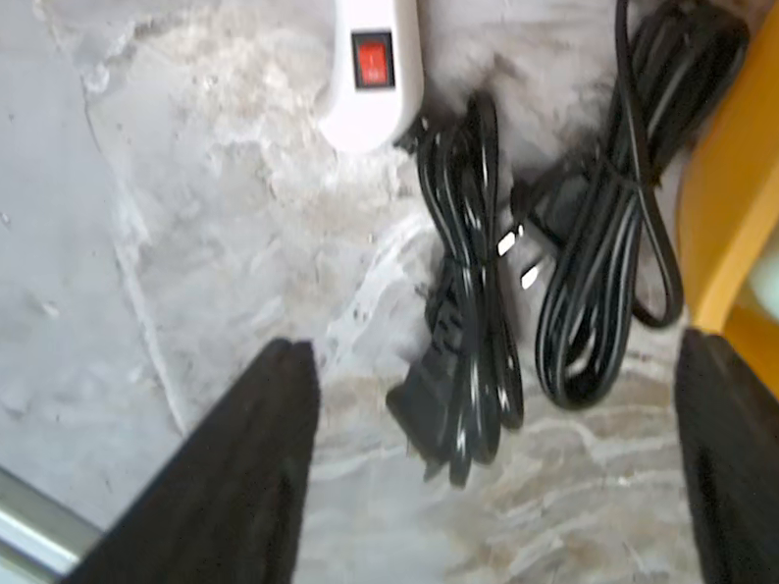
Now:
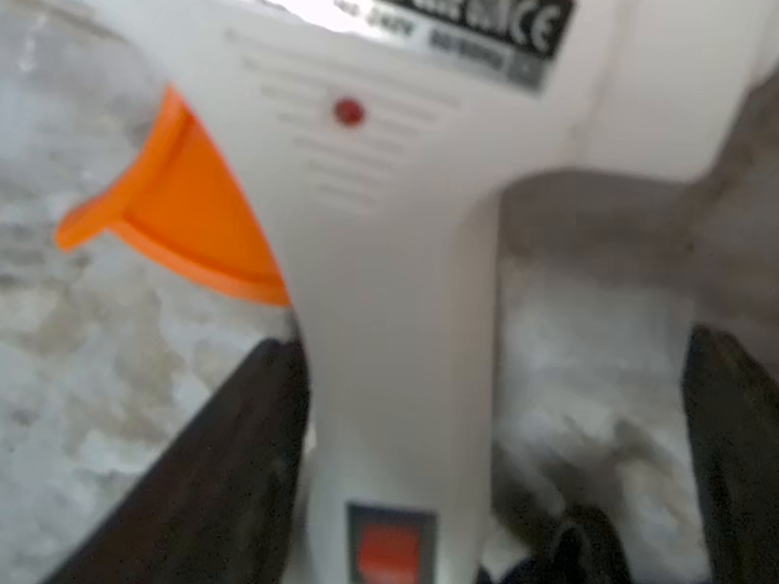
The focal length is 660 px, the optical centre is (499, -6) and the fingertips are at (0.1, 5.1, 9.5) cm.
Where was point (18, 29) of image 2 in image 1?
out of view
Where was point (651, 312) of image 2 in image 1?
out of view
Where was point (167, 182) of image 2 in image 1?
out of view
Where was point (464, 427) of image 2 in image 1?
[400, 0]
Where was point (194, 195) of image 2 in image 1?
out of view
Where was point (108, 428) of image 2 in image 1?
[230, 111]
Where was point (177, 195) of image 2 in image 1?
out of view
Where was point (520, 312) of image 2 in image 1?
out of view
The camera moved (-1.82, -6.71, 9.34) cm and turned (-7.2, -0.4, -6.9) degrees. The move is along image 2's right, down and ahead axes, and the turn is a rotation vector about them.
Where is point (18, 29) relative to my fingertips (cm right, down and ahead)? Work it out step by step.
Same point in image 1: out of view, so can't triangulate
Depth by eye ≈ 8.3 cm
Right of the camera = (x - centre x) * depth / focal length = (18 - 499) * 8.3 / 660 = -6.0 cm
Down from the camera = (y - centre y) * depth / focal length = (29 - (-6)) * 8.3 / 660 = 0.4 cm
Offset = (right, down, depth) - fingertips = (-6.0, 0.4, 8.3) - (0.1, 5.1, 9.5) = (-6.1, -4.7, -1.2) cm
Is that point where the fingertips would close? no
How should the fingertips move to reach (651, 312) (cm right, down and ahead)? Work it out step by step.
Same point in image 1: out of view, so can't triangulate
Depth by eye ≈ 9.1 cm
Right of the camera ≈ 2.1 cm
Down from the camera ≈ 4.1 cm
Offset = (right, down, depth) - fingertips = (2.1, 4.1, 9.1) - (0.1, 5.1, 9.5) = (2.0, -1.0, -0.4) cm
Is that point where the fingertips would close? maybe
